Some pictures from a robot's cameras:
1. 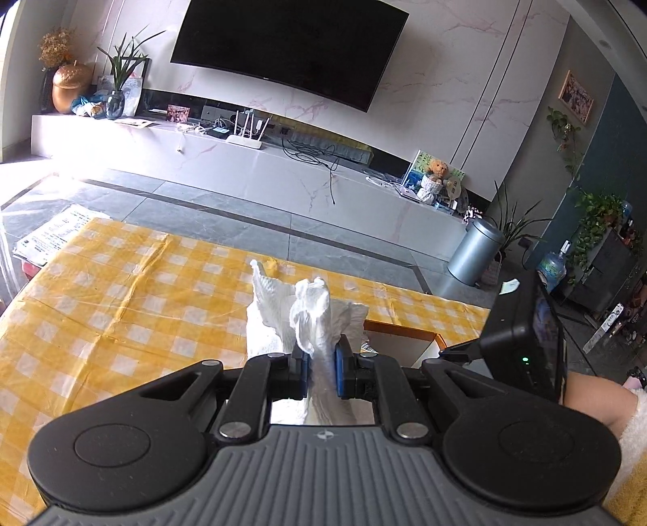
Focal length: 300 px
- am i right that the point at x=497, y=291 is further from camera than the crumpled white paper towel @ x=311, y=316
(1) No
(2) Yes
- 2
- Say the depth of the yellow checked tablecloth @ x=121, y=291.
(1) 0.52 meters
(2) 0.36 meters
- 2
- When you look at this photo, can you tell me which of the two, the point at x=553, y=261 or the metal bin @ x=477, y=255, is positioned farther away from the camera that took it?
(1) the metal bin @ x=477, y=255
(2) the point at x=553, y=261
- 2
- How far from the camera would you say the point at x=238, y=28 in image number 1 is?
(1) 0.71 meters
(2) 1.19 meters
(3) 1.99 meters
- 2
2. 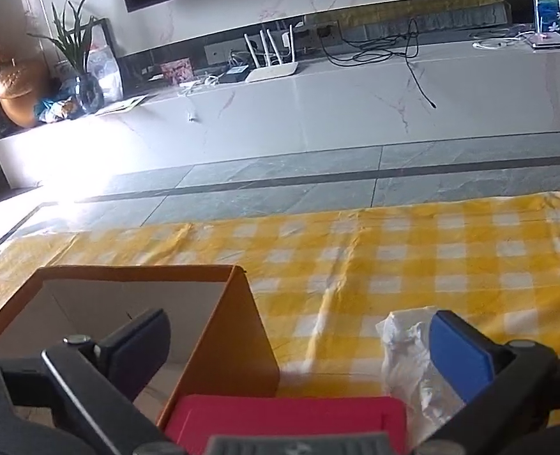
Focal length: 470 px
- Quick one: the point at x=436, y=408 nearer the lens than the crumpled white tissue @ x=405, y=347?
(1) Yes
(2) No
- 1
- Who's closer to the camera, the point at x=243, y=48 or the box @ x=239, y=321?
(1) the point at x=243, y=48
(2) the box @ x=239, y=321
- 2
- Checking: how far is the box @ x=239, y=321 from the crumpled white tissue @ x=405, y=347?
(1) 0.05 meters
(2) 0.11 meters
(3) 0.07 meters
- 2
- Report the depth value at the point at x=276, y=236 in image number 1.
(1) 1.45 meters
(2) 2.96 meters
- 1
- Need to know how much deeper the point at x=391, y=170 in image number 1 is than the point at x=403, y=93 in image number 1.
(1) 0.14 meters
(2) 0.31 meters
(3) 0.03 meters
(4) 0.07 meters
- 2
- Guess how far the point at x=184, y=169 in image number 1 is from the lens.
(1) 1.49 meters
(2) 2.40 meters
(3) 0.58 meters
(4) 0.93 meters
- 1
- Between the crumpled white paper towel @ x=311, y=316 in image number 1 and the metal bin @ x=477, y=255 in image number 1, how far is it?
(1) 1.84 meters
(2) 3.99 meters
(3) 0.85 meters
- 1
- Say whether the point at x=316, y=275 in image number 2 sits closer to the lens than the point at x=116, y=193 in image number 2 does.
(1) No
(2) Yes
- 2
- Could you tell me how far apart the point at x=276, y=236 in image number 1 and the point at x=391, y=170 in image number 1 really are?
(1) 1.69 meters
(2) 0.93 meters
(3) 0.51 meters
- 2
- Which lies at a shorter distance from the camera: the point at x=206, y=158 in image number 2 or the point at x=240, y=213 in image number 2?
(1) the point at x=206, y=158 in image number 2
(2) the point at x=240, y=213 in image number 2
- 2
